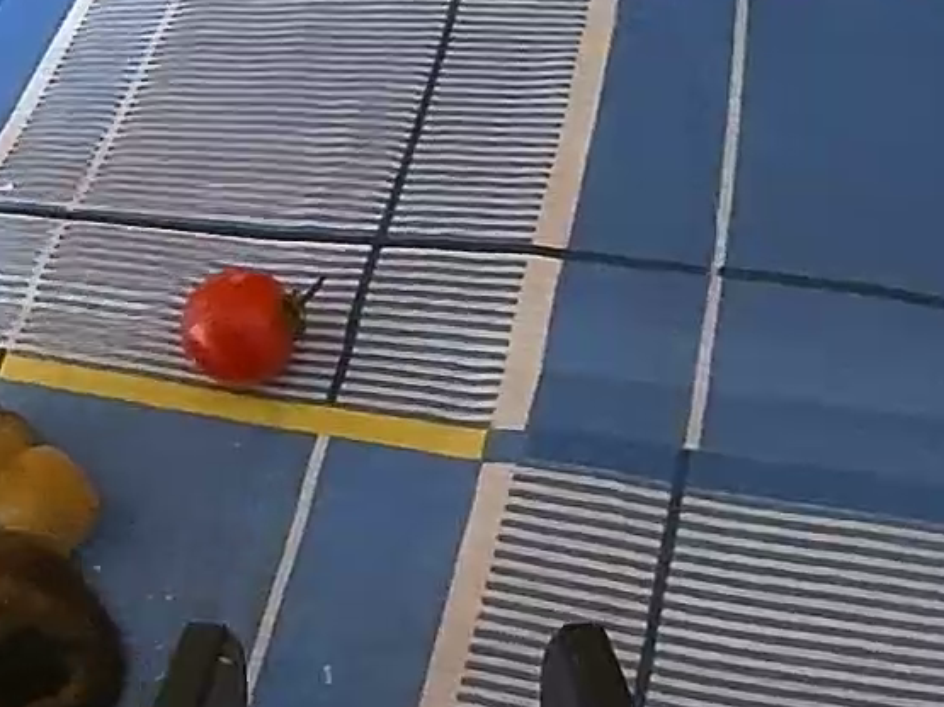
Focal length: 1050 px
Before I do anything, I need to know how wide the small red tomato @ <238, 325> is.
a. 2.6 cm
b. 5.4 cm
a

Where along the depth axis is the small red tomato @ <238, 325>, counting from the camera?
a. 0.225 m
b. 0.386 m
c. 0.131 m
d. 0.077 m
a

